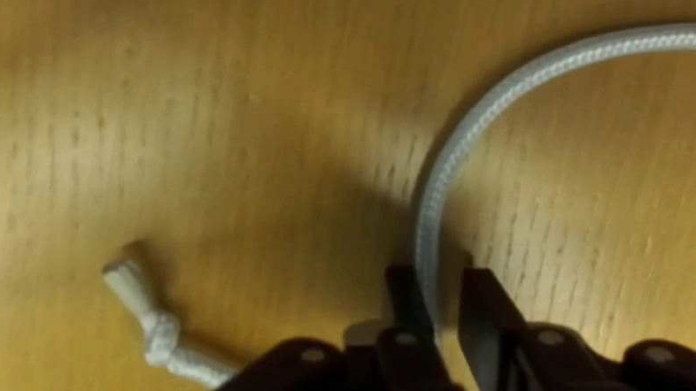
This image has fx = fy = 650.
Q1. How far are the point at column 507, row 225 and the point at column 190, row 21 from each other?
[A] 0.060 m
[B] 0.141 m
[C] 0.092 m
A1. [C] 0.092 m

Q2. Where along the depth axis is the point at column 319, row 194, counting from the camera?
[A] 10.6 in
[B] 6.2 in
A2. [B] 6.2 in

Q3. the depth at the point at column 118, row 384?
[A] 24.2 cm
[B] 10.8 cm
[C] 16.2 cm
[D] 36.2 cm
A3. [C] 16.2 cm

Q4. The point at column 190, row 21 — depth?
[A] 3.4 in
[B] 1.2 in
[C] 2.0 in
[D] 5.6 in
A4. [D] 5.6 in

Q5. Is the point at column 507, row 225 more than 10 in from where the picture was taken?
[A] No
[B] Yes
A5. [A] No

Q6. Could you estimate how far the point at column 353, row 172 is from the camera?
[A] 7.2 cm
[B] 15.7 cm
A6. [B] 15.7 cm

